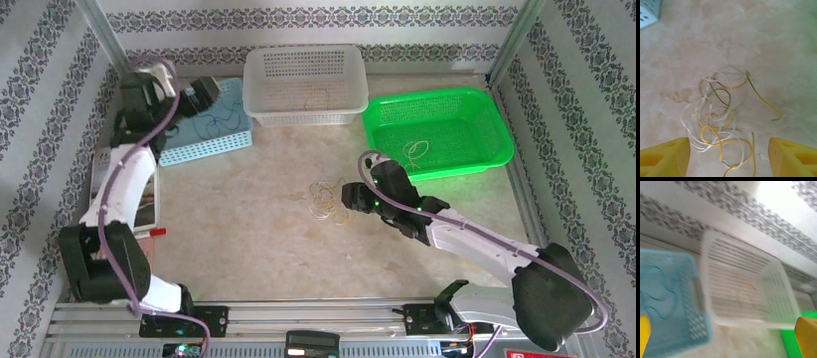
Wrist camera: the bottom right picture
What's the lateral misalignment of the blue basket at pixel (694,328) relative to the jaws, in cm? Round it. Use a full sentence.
Lining my fingers up with the blue basket at pixel (694,328) takes a sideways move of 6 cm left.
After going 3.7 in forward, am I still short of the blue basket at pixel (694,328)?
Yes
